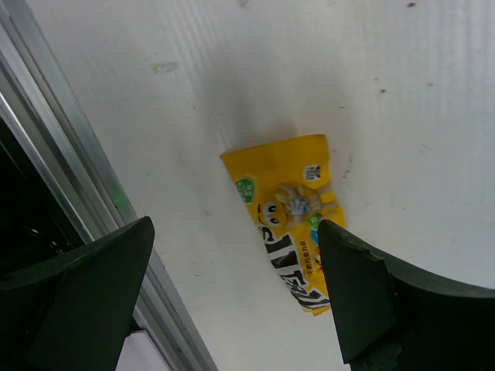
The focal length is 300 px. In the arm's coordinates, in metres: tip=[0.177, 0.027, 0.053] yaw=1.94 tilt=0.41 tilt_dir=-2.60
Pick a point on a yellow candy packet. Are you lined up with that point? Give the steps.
Yellow candy packet: pixel (282, 179)
Spot straight below the gripper: (240, 196)
Gap right in the picture ≈ 0.022 m
Gap up in the picture ≈ 0.016 m
Picture right, in the arm's axes = (cos(yaw), sin(yaw)) = (cos(1.94), sin(1.94)) = (-0.361, 0.933)
Picture up, in the arm's axes = (-sin(yaw), cos(yaw)) = (-0.933, -0.361)
Move = gap right × picture right + gap up × picture up = 0.022 × (-0.361, 0.933) + 0.016 × (-0.933, -0.361) = (-0.023, 0.015) m
New position = tip + move = (0.177, 0.027) + (-0.023, 0.015) = (0.154, 0.042) m
Length of the move = √((-0.023)² + 0.015²) = 0.027 m
Lined up (within 0.02 m)? 0.027 ≥ 0.02, so no
